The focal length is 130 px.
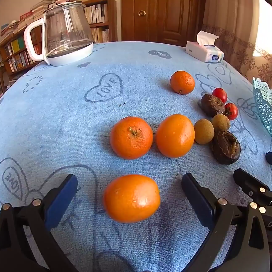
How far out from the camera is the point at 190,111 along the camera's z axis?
0.170 m

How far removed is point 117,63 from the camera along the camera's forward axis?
0.252m

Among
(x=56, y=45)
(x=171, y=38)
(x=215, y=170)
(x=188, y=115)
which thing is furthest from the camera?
(x=171, y=38)

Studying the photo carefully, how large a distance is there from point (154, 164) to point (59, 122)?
126 millimetres

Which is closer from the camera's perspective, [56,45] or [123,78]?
[123,78]

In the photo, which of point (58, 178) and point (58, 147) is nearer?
point (58, 178)

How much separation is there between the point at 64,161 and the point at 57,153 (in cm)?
1.6

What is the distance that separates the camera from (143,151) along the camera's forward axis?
10.9 centimetres

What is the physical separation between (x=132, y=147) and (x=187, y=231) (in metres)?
0.088

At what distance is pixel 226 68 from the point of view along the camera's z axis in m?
0.318

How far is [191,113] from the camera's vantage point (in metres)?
0.167

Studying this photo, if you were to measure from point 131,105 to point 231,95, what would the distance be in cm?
22.1

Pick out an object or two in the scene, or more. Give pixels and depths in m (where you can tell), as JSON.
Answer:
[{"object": "white handle", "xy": [27, 39]}, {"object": "smooth orange", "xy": [131, 198], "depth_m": 0.072}]

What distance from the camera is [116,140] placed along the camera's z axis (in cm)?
10.6

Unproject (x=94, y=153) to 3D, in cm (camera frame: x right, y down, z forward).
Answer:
(-4.1, 1.8, 12.3)

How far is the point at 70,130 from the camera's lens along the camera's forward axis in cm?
13.9

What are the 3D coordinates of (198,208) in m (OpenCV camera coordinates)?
(0.045, 0.050, 0.072)

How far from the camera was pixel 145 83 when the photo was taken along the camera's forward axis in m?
0.205
